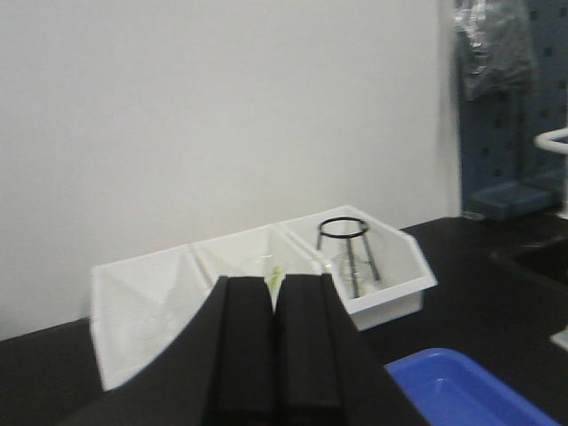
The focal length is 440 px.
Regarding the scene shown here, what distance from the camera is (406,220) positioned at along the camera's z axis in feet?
3.21

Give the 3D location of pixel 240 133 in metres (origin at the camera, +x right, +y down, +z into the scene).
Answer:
(-0.061, -0.111, 0.794)

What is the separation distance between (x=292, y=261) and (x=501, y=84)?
21.82 inches

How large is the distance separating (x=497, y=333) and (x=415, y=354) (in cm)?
15.3

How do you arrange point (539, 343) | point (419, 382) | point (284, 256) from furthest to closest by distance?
point (284, 256) → point (539, 343) → point (419, 382)

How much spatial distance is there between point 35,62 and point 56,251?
11.82 inches

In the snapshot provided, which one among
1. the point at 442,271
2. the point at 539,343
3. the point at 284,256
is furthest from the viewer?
the point at 442,271

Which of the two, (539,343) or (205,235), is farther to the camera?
(205,235)

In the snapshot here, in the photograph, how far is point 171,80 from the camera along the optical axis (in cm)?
72.9

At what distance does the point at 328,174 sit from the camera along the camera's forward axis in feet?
2.89

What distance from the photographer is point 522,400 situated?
46.3 cm

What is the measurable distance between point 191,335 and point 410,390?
1.698ft

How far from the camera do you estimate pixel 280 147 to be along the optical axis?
32.60 inches

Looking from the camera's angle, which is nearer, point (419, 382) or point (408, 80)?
point (419, 382)

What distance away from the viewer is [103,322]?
0.57 meters

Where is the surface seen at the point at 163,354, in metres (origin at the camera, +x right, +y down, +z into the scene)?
(-0.021, 0.031, 0.085)

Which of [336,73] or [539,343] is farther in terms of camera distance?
[336,73]

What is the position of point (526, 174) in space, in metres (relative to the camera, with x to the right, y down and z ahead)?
(0.590, -0.048, 1.036)

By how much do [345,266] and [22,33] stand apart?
59.8cm

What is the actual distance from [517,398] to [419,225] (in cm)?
54.0

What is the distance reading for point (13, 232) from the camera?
701mm

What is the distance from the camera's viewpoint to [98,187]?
0.73 m

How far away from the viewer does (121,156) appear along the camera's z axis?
0.73m
